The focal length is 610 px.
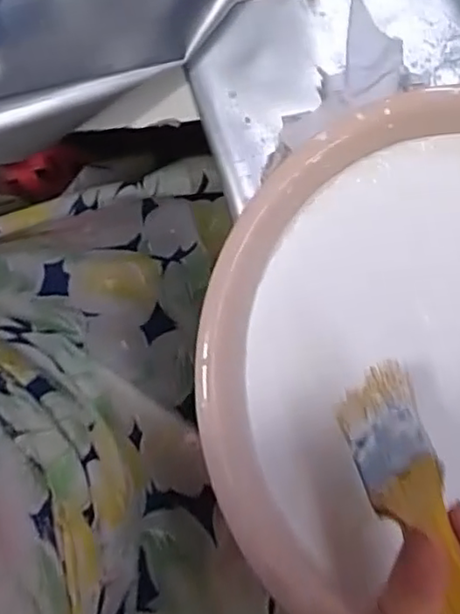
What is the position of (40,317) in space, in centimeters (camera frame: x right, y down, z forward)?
(-13.3, 0.1, 49.1)

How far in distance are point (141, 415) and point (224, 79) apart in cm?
26.3

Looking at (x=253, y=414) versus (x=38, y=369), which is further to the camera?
(x=38, y=369)

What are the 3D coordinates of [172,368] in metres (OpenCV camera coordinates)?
(-0.042, 0.043, 0.535)

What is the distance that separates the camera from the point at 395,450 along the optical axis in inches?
11.14

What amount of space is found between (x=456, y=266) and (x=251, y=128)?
0.656ft

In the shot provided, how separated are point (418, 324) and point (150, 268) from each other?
23.6cm

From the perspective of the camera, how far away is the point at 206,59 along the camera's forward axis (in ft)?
1.61

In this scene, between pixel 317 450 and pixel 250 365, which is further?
pixel 250 365

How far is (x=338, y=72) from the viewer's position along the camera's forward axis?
476mm

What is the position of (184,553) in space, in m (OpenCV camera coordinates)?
(-0.024, 0.154, 0.470)

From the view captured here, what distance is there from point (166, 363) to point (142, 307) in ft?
0.16

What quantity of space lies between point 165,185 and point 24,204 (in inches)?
4.40

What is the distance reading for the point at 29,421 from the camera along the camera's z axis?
1.240ft

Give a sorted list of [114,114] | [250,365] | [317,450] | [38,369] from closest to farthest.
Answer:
[317,450] → [250,365] → [38,369] → [114,114]

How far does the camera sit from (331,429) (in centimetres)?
36.4

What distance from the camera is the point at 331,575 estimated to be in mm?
326

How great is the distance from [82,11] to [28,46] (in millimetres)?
54

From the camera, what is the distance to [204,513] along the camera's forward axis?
1.543 feet

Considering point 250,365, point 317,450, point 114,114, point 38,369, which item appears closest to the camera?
point 317,450

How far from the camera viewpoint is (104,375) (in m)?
0.49

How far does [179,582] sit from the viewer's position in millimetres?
467
